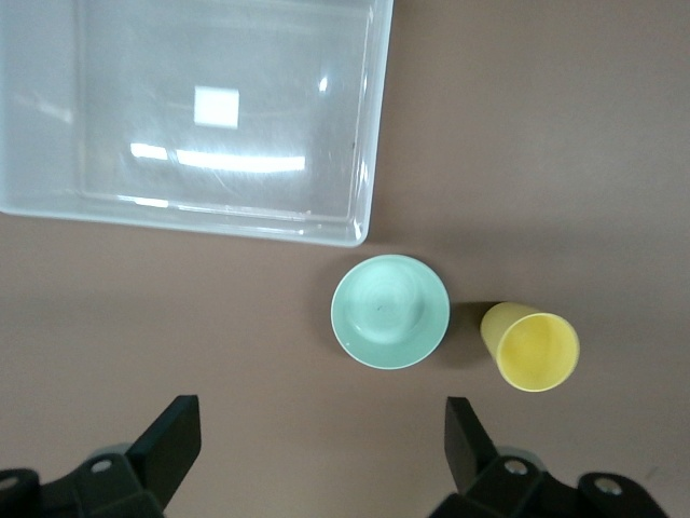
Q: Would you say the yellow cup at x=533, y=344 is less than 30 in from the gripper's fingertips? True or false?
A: True
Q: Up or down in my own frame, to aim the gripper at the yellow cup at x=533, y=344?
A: Down
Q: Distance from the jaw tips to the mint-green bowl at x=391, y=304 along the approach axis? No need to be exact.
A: Approximately 31 cm
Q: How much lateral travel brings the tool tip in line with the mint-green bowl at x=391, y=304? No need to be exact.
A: Right 6 cm
